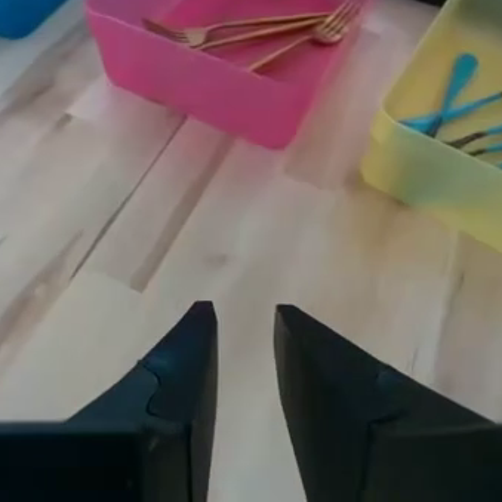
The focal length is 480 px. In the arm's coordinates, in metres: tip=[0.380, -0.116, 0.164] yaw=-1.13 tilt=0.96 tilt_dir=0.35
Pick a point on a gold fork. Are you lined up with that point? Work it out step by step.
Gold fork: at (328, 33)
Going straight down, the gripper lands at: (183, 461)
Gap right in the image ≈ 0.124 m
Gap up in the image ≈ 0.368 m
Image right, in the arm's axes = (cos(yaw), sin(yaw)) = (cos(-1.13), sin(-1.13)) = (0.427, -0.904)
Image up, in the arm's axes = (-sin(yaw), cos(yaw)) = (0.904, 0.427)
Move = gap right * image right + gap up * image up = 0.124 * (0.427, -0.904) + 0.368 * (0.904, 0.427) = (0.386, 0.045) m
New position = tip + move = (0.380, -0.116) + (0.386, 0.045) = (0.766, -0.071) m
Distance to move = sqrt(0.386^2 + 0.045^2) = 0.389 m
Lined up (within 0.02 m)? 0.389 >= 0.02, so no
